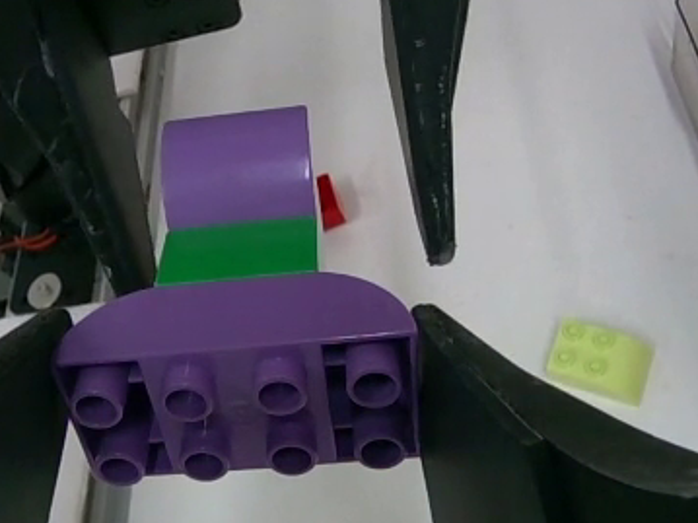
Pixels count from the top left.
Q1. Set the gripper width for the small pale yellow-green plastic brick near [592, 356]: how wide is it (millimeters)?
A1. Approximately 35 mm.

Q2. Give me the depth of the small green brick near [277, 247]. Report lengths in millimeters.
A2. Depth: 152 mm.

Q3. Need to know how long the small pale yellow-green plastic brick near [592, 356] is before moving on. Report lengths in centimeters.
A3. I make the small pale yellow-green plastic brick near [592, 356] about 5.0 cm.

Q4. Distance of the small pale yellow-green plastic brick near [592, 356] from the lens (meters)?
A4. 0.410 m, roughly.

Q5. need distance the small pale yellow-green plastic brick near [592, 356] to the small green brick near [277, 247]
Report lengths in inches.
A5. ~12.5 in

